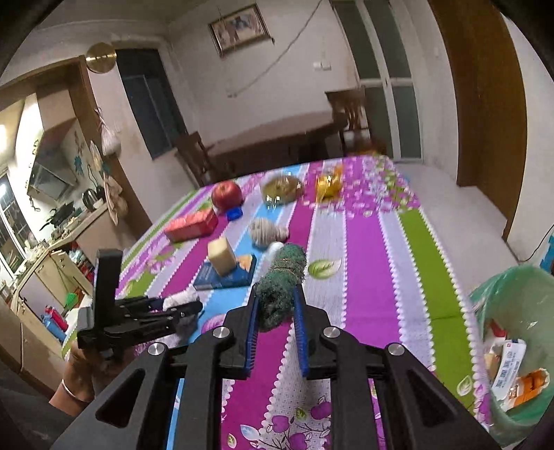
Which is farther out, the green scrubby roll at (x=282, y=287) or point (x=205, y=61)?
1: the green scrubby roll at (x=282, y=287)
2: point (x=205, y=61)
Answer: 2
Which is farther out, point (x=332, y=352) or point (x=119, y=211)?
1: point (x=119, y=211)
2: point (x=332, y=352)
Answer: 1
Which is farther out, point (x=320, y=238) or point (x=141, y=223)?
1: point (x=141, y=223)
2: point (x=320, y=238)
Answer: 1
Which is farther out, point (x=136, y=340) or point (x=164, y=160)?
1: point (x=136, y=340)
2: point (x=164, y=160)
Answer: 2
